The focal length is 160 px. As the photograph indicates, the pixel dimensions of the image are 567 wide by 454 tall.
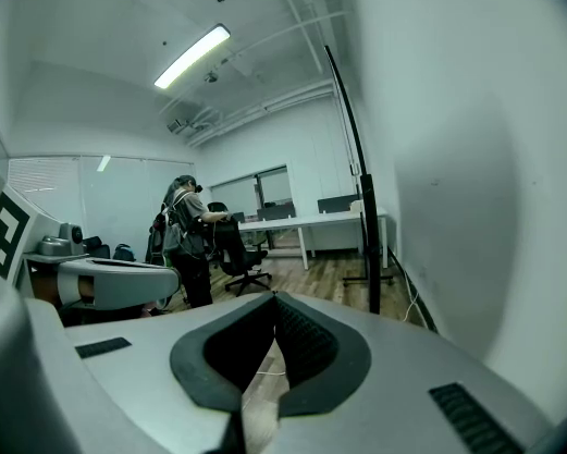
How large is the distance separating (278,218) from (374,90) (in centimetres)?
253.2

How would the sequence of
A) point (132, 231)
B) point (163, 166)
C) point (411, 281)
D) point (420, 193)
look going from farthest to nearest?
point (163, 166) → point (132, 231) → point (411, 281) → point (420, 193)

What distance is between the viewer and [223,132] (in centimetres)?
303.5

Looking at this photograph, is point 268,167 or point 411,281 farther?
point 268,167

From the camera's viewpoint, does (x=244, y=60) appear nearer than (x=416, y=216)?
No

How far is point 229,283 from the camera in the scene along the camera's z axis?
2344mm

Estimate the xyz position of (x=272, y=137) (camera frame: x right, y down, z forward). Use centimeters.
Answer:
(-20.3, -176.5, 296.4)

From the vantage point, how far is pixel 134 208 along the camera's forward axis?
2288 millimetres

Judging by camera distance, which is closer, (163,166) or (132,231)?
(132,231)

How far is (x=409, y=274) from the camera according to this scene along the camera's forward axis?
1531mm

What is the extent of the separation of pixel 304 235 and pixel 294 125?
209.2cm

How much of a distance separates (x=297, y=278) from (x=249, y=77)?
3.696 m

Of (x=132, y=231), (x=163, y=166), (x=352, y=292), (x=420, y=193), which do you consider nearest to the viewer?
(x=420, y=193)

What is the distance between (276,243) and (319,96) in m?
3.075

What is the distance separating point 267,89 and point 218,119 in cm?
124.3

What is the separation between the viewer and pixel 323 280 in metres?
2.139

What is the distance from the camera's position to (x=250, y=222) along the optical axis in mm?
3346

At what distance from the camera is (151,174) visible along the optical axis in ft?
8.477

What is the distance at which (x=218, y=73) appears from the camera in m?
2.132

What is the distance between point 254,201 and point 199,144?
1.970 m

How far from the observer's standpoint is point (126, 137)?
2059mm

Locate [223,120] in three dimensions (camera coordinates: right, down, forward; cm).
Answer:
(-121.9, -217.7, 282.7)

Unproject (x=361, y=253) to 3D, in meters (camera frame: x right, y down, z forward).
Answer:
(1.324, 0.456, 2.665)
